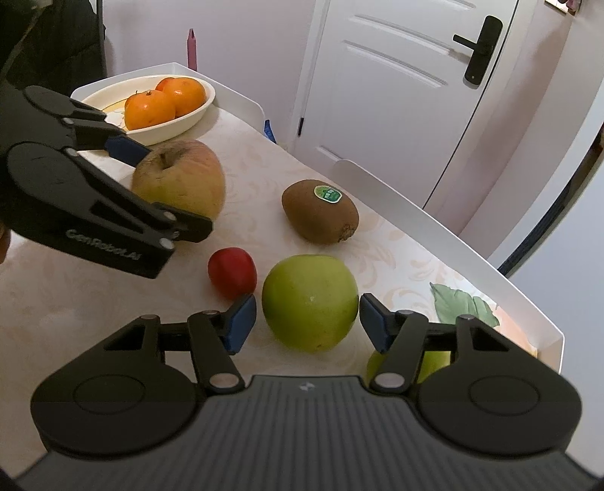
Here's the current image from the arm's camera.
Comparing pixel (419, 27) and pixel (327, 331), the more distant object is pixel (419, 27).
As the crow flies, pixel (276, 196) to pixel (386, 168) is 1050 mm.
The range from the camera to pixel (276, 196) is 248 mm.
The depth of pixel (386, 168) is 1192 mm.
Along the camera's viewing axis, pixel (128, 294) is 156 mm out.
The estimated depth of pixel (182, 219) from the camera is 147 mm.
